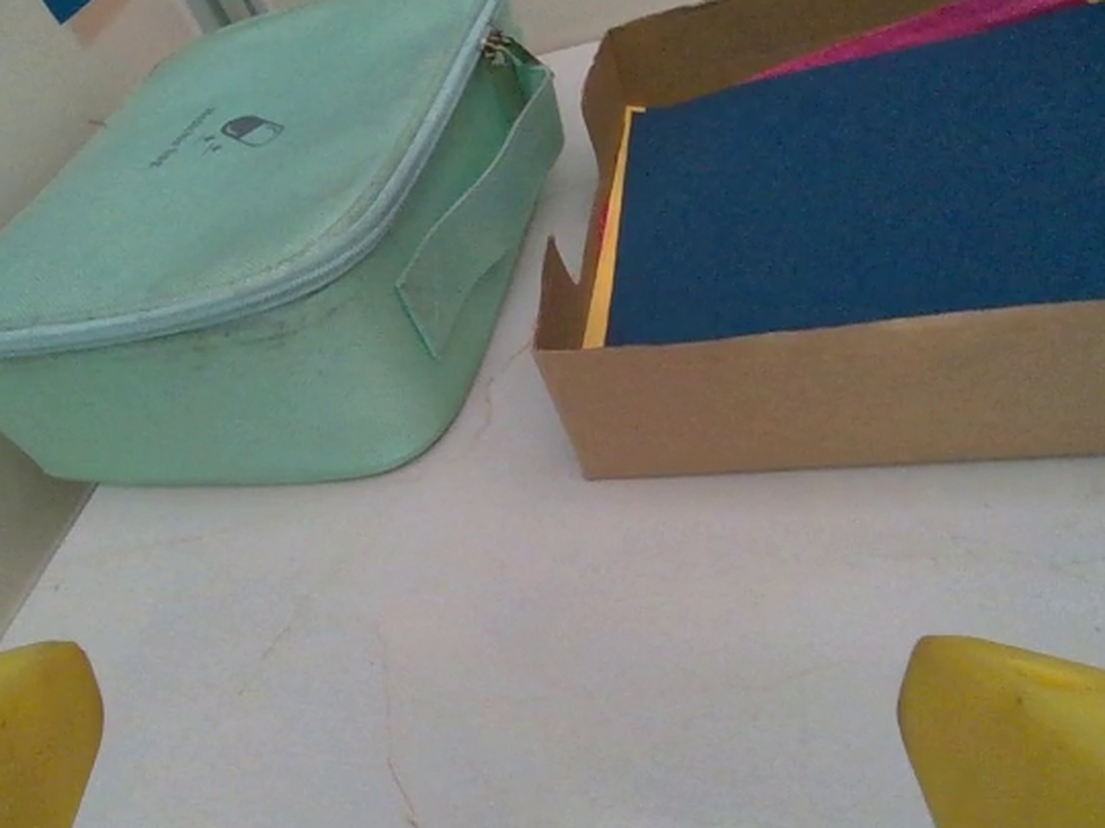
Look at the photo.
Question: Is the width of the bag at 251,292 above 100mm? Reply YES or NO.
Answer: YES

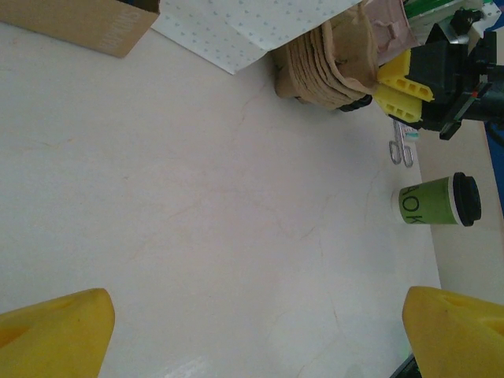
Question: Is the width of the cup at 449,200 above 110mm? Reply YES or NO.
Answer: NO

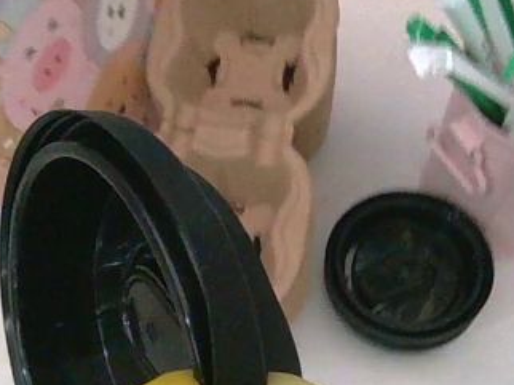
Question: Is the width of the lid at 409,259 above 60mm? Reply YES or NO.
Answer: YES

